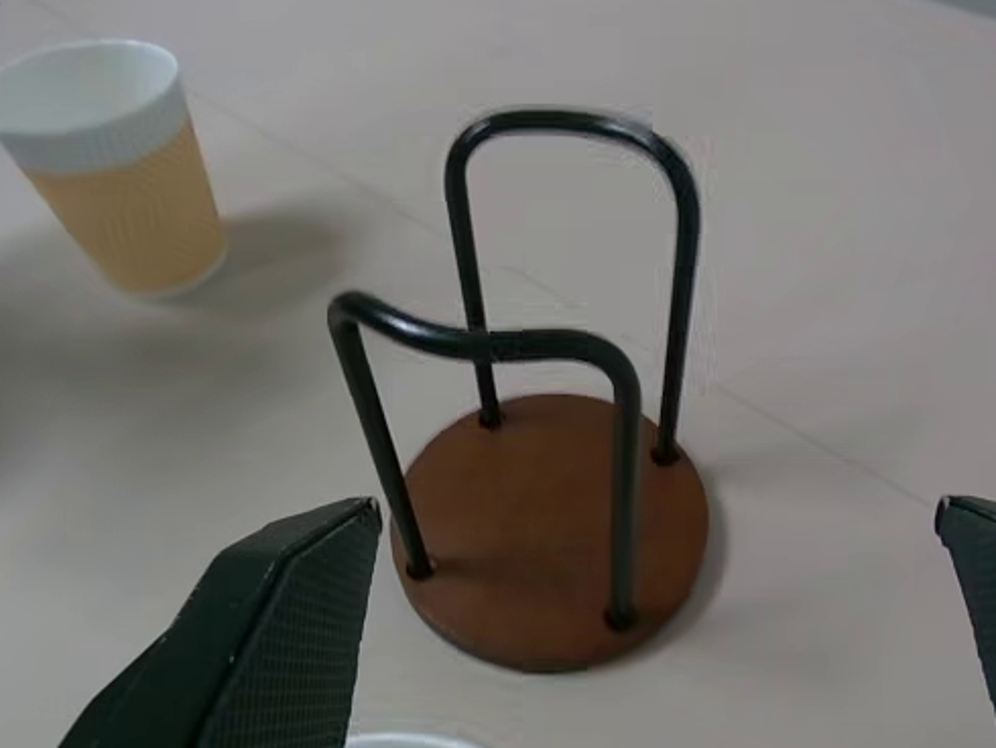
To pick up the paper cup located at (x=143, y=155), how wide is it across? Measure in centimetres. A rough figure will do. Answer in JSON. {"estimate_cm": 7}
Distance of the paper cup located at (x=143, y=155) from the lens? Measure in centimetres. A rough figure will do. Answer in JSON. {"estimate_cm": 31}
